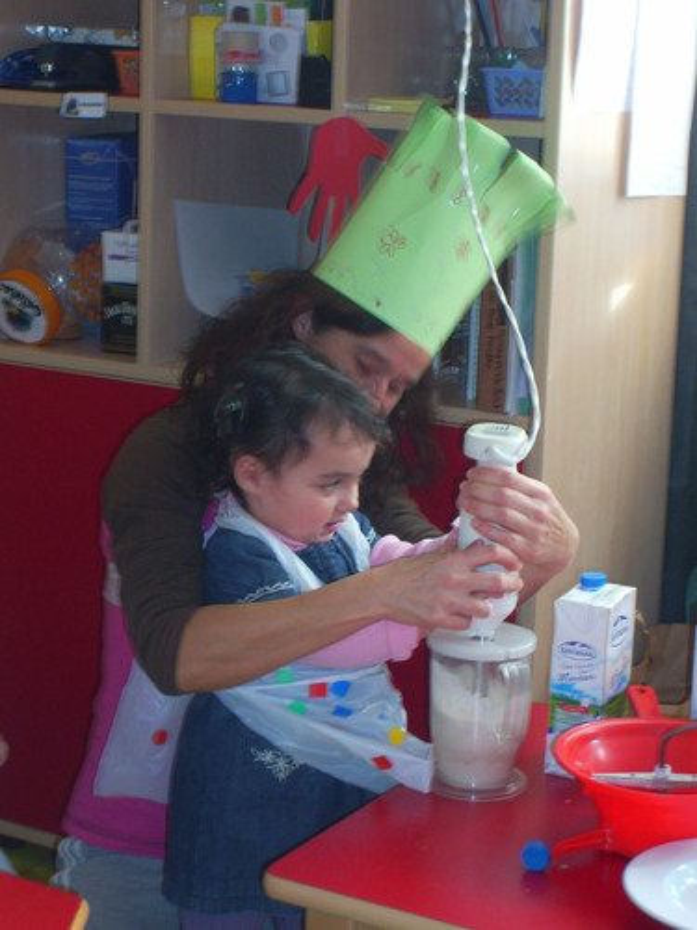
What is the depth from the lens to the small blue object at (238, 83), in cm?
203.7
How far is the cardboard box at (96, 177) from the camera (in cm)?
232.8
